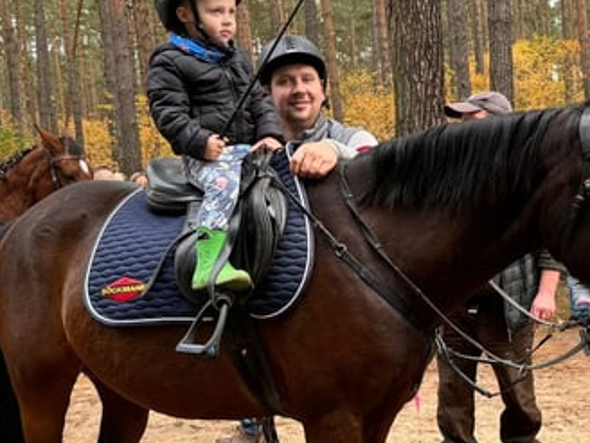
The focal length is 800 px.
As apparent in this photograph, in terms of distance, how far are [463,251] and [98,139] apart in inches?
1160

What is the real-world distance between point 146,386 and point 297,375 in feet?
2.37

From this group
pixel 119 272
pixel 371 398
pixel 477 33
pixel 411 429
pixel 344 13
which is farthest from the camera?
pixel 344 13

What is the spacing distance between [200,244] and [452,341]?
7.45 ft

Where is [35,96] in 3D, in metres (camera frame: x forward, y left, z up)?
(42.96, 12.61, 6.01)

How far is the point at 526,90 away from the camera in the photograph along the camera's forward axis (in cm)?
2601

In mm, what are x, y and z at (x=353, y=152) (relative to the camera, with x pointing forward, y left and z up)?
(3496, -262, 294)

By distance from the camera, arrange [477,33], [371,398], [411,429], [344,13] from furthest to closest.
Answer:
[344,13] > [477,33] > [411,429] > [371,398]

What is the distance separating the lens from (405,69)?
715 cm

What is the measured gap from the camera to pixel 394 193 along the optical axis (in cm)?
283

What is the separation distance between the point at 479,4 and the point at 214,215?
26.8m

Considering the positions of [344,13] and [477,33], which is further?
[344,13]

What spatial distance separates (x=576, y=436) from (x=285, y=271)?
365 cm

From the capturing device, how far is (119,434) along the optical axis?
3.79 m

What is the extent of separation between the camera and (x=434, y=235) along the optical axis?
2698 mm

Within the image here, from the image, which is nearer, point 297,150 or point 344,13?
point 297,150

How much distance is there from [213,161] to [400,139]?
751mm

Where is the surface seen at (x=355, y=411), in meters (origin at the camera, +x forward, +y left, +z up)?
(2.71, -0.21, -0.66)

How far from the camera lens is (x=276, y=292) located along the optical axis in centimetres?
278

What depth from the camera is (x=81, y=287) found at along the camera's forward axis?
10.9ft

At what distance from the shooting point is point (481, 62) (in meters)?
27.3

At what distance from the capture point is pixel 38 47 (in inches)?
1081

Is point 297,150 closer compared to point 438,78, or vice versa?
point 297,150
